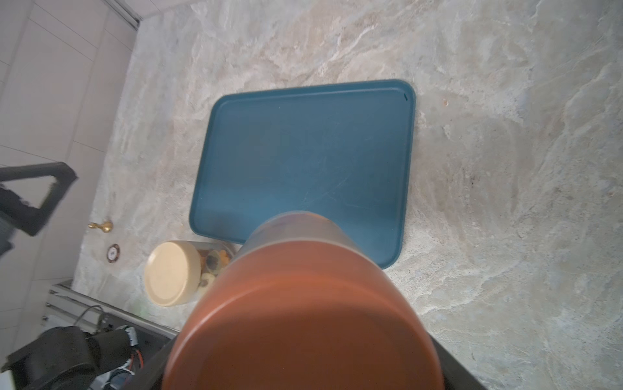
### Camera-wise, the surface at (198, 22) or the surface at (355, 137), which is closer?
The surface at (355, 137)

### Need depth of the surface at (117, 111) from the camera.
About 59.9 cm

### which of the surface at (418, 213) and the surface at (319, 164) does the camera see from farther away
The surface at (319, 164)

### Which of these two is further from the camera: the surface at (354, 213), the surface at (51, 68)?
The surface at (51, 68)

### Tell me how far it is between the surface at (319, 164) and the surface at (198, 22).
About 48.6 cm

